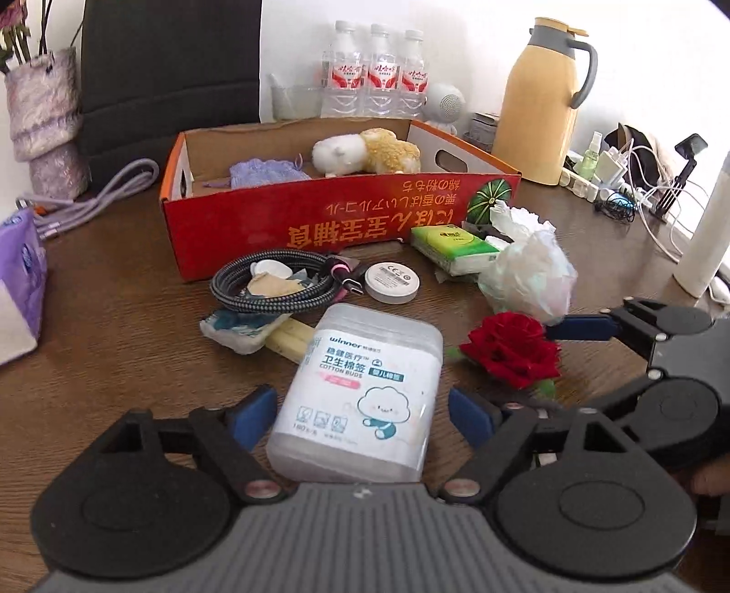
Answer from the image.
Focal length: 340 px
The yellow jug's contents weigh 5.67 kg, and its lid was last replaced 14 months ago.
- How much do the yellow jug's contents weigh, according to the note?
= 5.67 kg
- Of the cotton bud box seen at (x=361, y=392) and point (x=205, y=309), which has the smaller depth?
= cotton bud box seen at (x=361, y=392)
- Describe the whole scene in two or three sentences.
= A dark wooden table is covered with assorted items, including a red open box, a coiled cable, a red artificial rose and a crumpled plastic bag. Water bottles and a yellow jug with a grey handle stand towards the back, near a black chair back. In the foreground, black gripper jaws sit on either side of a plastic tub.
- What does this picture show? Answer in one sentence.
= A black robotic gripper is poised around a plastic tub of cotton buds on a cluttered dark wooden table.
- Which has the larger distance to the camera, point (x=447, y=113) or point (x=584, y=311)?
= point (x=447, y=113)
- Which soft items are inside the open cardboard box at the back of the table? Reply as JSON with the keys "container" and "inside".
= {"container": "red cardboard box", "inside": ["purple-grey cloth", "white and yellow plush toy"]}
